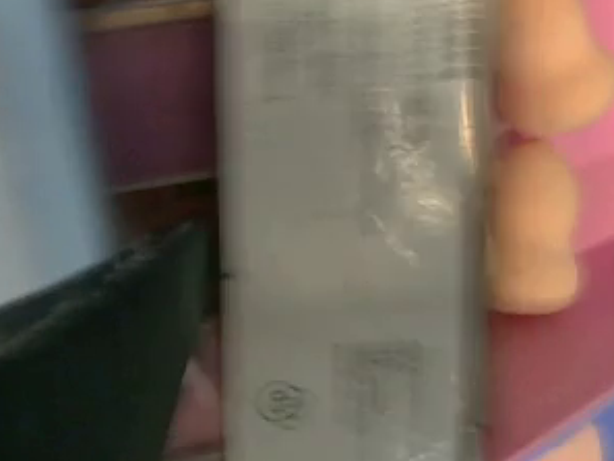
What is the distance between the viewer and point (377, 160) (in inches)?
6.08

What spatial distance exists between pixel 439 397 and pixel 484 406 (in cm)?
1.2

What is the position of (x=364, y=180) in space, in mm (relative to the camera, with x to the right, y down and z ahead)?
(11, -10, 155)

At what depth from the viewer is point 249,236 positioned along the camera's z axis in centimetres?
15.6

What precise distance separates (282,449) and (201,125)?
66mm

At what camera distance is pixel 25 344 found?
97 mm

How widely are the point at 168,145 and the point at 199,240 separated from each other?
0.066 ft

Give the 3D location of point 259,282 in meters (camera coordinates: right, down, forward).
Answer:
(-0.008, 0.009, 0.159)

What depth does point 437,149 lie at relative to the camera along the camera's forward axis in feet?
0.509

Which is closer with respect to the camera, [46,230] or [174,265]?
[174,265]

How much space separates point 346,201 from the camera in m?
0.156

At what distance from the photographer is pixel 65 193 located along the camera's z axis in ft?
0.461

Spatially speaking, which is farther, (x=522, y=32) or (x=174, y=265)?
(x=522, y=32)

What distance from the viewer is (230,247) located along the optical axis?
157 millimetres

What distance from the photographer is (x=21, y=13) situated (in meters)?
0.137

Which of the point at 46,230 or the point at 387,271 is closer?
the point at 387,271

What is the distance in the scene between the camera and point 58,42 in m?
0.130

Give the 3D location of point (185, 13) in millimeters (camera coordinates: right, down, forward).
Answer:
(-23, -42, 160)

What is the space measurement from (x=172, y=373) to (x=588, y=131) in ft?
0.666

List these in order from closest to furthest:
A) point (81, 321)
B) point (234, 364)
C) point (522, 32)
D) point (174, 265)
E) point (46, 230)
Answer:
1. point (81, 321)
2. point (174, 265)
3. point (234, 364)
4. point (46, 230)
5. point (522, 32)

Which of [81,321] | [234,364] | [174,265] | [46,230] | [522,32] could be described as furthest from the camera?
[522,32]

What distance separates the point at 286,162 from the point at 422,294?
0.039m

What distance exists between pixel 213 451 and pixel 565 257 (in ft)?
0.428
